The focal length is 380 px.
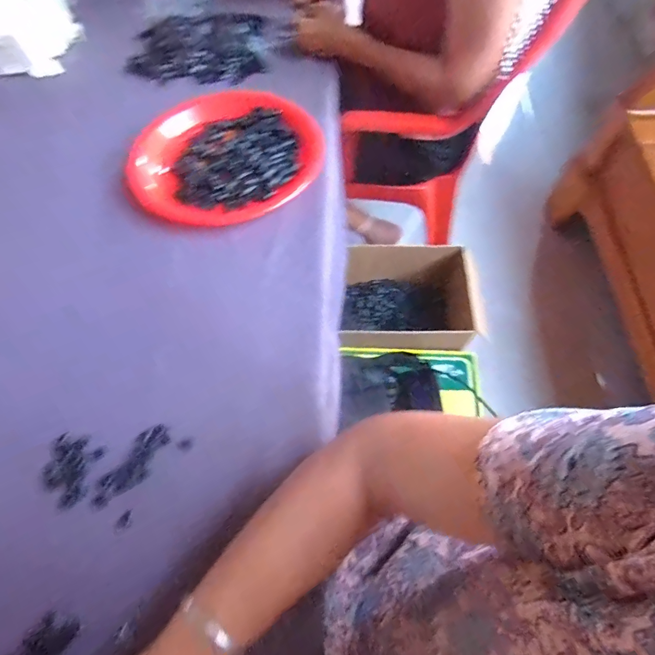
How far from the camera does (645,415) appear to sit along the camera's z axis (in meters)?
0.177

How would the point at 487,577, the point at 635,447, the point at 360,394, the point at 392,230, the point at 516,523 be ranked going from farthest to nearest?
the point at 392,230 > the point at 360,394 > the point at 487,577 > the point at 516,523 > the point at 635,447

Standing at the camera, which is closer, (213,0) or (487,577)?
(487,577)

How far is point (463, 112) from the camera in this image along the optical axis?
2.085ft

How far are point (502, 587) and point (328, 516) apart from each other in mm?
113

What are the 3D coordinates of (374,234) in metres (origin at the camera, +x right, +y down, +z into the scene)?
(0.122, -0.239, 0.994)

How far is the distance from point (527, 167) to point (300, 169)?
4.284 ft

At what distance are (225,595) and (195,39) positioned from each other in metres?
0.855

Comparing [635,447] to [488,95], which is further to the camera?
[488,95]

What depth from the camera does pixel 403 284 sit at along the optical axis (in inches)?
39.71

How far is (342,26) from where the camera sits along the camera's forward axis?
62.8 cm

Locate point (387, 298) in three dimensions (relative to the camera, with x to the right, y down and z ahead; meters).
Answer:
(0.159, -0.078, 1.017)

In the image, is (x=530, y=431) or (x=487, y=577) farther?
(x=487, y=577)

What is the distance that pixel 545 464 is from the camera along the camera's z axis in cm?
19.3

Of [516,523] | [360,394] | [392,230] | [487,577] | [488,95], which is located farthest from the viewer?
[392,230]

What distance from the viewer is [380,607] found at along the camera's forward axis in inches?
12.73

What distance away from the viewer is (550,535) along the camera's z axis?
18.7 cm

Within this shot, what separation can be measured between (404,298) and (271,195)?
56.7 cm

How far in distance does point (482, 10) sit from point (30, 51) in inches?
29.25

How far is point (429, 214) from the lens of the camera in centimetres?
88.6

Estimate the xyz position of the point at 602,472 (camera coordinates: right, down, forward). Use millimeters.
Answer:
(122, 64, 171)

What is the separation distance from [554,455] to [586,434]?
18 mm

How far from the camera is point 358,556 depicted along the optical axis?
378 millimetres
